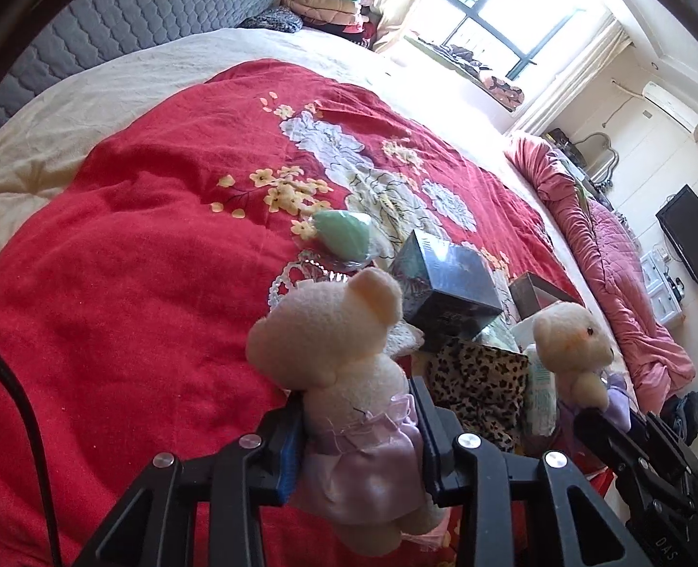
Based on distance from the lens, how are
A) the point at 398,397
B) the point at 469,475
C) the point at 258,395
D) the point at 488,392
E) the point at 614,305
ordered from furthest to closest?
1. the point at 614,305
2. the point at 488,392
3. the point at 258,395
4. the point at 398,397
5. the point at 469,475

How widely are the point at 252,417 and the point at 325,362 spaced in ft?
0.317

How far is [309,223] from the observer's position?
26.7 cm

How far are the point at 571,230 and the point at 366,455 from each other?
1.101 m

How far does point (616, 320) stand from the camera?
2.054ft

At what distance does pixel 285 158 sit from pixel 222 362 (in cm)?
23.8

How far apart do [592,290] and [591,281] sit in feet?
0.102

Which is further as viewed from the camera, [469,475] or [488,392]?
[488,392]

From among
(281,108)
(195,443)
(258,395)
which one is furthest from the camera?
(281,108)

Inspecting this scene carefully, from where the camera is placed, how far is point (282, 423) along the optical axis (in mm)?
84

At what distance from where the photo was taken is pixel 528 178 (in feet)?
3.334

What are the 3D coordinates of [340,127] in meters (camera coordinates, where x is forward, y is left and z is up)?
(0.438, 0.017, 0.254)

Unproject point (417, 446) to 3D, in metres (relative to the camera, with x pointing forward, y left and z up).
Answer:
(0.081, -0.021, -0.050)

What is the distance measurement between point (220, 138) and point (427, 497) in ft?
1.122

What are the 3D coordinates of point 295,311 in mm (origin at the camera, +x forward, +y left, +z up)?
(94, 17, -9)

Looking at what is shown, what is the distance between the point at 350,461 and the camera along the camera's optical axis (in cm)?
7.8

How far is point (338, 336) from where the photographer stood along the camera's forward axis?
9.1cm

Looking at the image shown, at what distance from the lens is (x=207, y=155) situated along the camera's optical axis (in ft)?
0.797

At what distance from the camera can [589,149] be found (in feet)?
7.764

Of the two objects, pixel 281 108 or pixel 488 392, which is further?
pixel 281 108

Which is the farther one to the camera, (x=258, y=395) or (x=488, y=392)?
(x=488, y=392)

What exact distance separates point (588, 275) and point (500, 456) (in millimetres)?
982

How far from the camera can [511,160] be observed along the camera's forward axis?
1.063m
